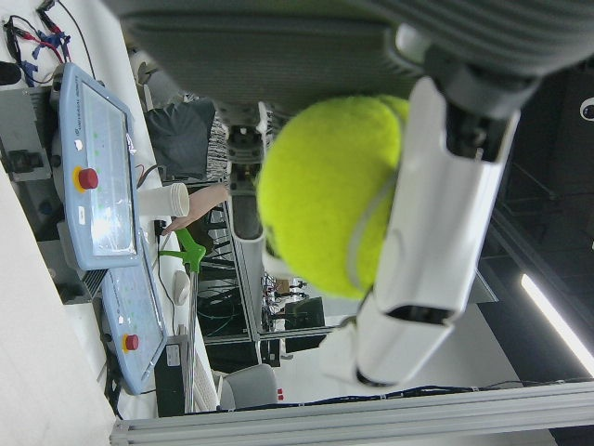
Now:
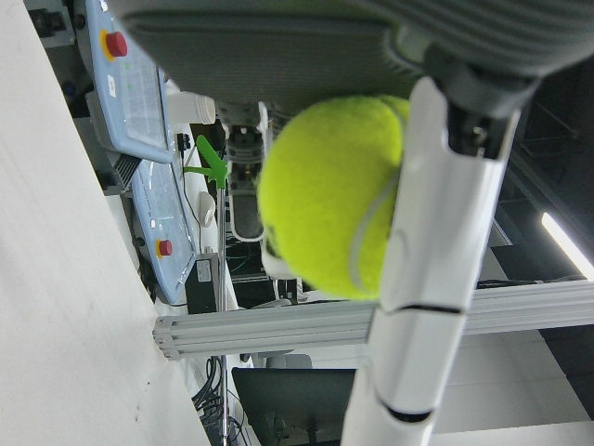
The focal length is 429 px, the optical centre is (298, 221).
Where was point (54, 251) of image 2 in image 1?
[13, 383]
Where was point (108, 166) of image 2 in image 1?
[75, 280]
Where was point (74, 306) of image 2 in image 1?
[29, 430]
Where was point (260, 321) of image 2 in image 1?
[212, 428]
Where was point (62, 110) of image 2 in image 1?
[32, 249]
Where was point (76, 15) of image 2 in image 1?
[53, 155]
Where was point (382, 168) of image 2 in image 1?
moved
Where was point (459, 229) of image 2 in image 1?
moved
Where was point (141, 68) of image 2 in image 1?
[115, 187]
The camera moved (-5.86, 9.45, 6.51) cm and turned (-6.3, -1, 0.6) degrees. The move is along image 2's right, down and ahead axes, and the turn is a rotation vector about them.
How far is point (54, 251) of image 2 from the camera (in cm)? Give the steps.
In image 1: (13, 383)
Lens distortion: small
Corrected for the turn = (13, 383) rotated by (6.3, 1, -0.6) degrees = (35, 332)
Disparity in y = 332 − 251 = 81 px
Pixels from centre = 332 − 221 = 111 px
Depth = (focal length × move down − pixels from centre × move ahead) / disparity = (429 × 9.45 − 111 × 6.51) / 81 = (4054.05 − 722.61) / 81 = 3331.44 / 81 = 41.1 cm
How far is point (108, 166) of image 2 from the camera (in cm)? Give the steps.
In image 1: (75, 280)
Lens distortion: small
Corrected for the turn = (75, 280) rotated by (6.3, 1, -0.6) degrees = (87, 234)
Disparity in y = 234 − 166 = 68 px
Pixels from centre = 234 − 221 = 13 px
Depth = (focal length × move down − pixels from centre × move ahead) / disparity = (429 × 9.45 − 13 × 6.51) / 68 = (4054.05 − 84.63) / 68 = 3969.42 / 68 = 58.4 cm
